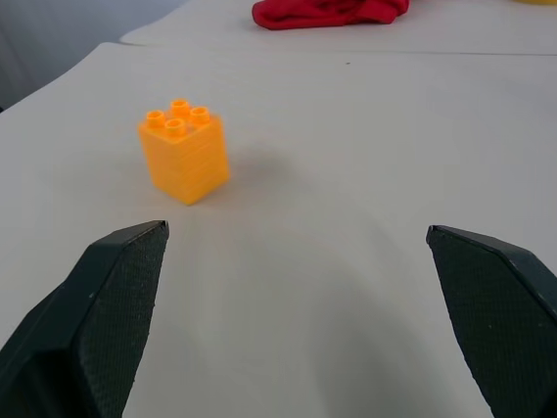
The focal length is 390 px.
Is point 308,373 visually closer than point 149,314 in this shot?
No

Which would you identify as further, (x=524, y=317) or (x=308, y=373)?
(x=308, y=373)

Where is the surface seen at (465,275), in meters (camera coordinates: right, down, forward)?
(0.041, 0.015, 0.085)

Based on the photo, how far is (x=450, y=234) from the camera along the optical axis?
94mm

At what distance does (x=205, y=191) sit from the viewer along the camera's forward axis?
0.203 m

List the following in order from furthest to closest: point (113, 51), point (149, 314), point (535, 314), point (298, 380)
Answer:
point (113, 51), point (298, 380), point (149, 314), point (535, 314)

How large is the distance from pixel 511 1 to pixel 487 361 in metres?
0.580

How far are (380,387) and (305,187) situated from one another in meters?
0.112

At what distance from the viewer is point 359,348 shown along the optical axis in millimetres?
126

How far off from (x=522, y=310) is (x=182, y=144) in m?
0.150

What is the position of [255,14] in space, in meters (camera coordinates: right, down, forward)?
(-0.027, -0.226, 0.445)

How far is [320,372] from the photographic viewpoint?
12.2 cm

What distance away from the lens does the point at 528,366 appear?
0.211 feet

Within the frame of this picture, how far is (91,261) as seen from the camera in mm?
69

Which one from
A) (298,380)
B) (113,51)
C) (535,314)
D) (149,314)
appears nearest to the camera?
(535,314)

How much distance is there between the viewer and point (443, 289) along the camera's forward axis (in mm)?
94

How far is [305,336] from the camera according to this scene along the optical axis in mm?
131

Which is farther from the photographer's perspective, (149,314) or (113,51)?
(113,51)

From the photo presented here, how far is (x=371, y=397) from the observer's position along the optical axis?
0.115 m

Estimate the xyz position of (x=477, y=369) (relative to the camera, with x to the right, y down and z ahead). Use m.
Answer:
(0.040, 0.033, 0.078)

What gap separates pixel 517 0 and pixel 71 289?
2.049 ft

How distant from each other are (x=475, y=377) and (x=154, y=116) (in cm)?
17.5

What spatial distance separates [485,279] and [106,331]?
0.236 ft
